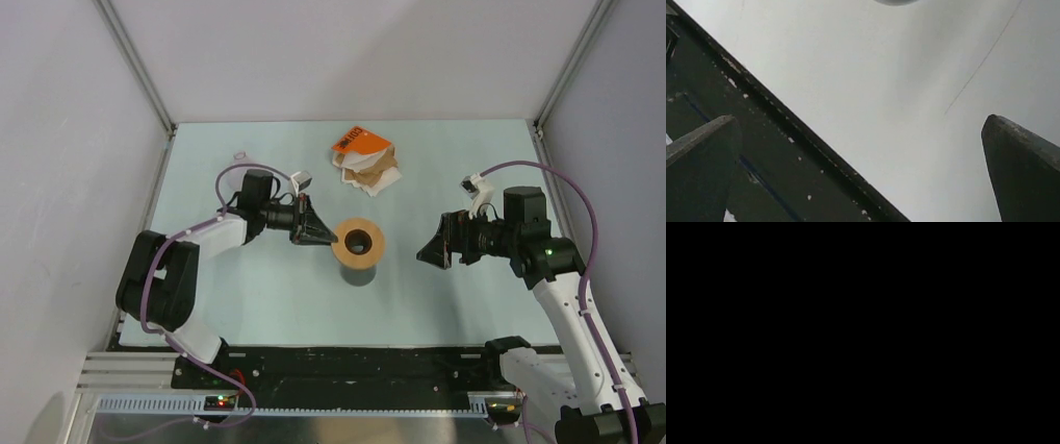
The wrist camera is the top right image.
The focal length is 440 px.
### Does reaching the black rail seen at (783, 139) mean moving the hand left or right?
left

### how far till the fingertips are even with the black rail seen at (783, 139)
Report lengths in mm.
144

